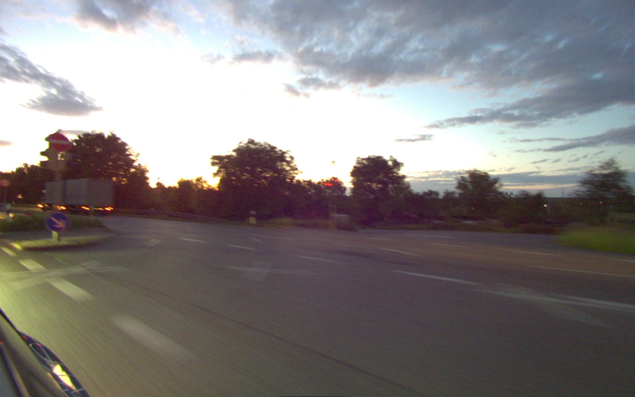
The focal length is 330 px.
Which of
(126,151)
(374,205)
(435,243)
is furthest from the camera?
(374,205)

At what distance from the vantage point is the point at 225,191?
108ft

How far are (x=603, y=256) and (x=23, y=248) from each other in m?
17.7

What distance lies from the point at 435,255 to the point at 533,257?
307cm

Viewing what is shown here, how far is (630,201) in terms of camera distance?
163 ft

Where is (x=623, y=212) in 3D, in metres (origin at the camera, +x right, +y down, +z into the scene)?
(48.05, 2.22, 50.95)

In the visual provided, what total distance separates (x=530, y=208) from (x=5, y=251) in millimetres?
45045

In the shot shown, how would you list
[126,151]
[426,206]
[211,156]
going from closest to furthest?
[211,156] → [126,151] → [426,206]

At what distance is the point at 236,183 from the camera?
27.2m

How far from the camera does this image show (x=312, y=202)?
7890 centimetres

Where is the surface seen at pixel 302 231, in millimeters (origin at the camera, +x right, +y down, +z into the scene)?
(-624, 2076, 20841)

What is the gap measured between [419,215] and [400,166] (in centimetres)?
1643

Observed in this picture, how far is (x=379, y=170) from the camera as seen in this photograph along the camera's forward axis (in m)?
59.2

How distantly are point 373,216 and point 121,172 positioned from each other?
140 ft

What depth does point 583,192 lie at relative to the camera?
5380cm

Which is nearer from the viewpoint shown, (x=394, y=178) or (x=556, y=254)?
(x=556, y=254)

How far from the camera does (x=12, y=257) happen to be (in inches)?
321

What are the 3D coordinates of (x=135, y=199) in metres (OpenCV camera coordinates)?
(-27.88, 0.34, 51.79)

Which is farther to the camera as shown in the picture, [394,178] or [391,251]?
[394,178]

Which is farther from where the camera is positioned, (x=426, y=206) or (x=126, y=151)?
(x=426, y=206)

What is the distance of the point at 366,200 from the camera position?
192 ft

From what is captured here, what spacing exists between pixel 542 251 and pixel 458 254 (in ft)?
12.5

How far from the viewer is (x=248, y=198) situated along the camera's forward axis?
1349 inches
